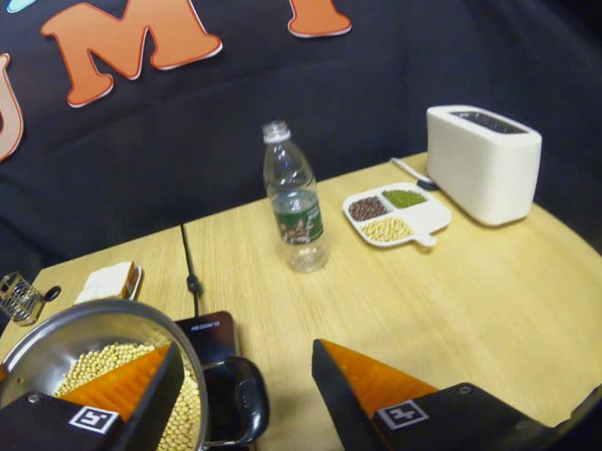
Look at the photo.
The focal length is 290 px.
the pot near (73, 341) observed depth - 21.8 centimeters.
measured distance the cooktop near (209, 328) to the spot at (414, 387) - 23.7 centimeters.
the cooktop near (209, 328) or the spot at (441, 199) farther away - The spot at (441, 199).
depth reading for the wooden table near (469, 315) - 27.8 centimeters.
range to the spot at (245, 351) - 30.0 centimeters.
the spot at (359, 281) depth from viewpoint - 37.0 centimeters.
